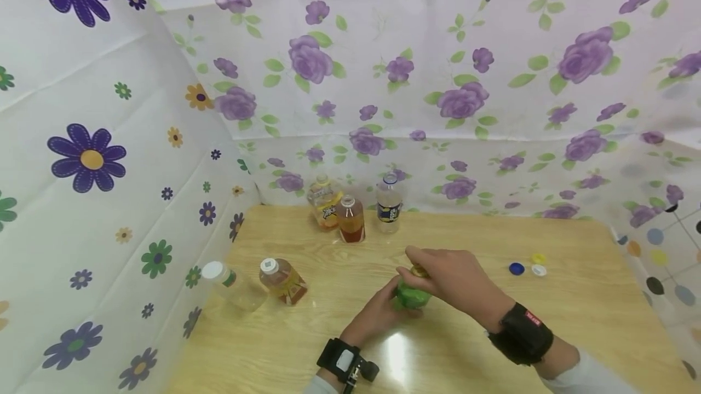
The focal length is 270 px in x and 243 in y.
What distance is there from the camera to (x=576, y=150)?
0.564m

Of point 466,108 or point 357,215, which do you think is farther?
point 357,215

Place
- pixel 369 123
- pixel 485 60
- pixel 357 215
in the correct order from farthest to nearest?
pixel 357 215, pixel 369 123, pixel 485 60

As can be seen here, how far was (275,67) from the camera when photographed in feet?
1.642

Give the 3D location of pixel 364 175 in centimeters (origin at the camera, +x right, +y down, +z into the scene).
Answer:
(3.1, -6.5, 69.6)

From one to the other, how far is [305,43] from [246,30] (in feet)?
0.323

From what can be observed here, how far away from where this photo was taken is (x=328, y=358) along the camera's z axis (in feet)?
1.513

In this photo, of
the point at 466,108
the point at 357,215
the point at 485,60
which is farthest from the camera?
the point at 357,215

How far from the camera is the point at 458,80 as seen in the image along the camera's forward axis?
0.478m

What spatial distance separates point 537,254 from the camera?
66.9cm

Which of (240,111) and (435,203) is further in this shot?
(435,203)

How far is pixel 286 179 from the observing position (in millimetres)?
737

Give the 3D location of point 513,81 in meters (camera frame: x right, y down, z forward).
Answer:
(0.279, -0.223, 0.464)

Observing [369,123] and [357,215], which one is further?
[357,215]

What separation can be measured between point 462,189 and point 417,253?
36.8cm

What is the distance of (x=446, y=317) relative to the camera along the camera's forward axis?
52.9 cm

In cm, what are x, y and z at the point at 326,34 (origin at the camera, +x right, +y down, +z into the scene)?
(-4.5, -30.3, 44.9)

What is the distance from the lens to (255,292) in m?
0.652

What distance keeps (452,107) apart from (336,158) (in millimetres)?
290

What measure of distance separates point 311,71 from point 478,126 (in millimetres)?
349

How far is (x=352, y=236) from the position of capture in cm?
69.6

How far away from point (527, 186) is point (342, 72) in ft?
1.706

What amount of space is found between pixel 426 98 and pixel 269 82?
0.304 meters
